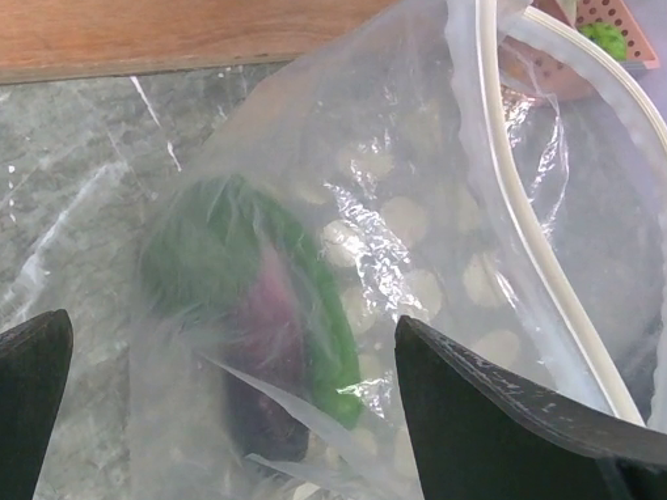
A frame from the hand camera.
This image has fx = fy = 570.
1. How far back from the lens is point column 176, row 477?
11 inches
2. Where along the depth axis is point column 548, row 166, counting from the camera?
10 inches
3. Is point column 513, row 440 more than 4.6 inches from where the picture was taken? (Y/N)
N
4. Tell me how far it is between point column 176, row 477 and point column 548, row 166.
9 inches
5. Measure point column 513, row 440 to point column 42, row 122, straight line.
13 inches
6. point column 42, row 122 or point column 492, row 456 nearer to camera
Point column 492, row 456
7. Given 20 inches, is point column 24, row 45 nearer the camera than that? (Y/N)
Y
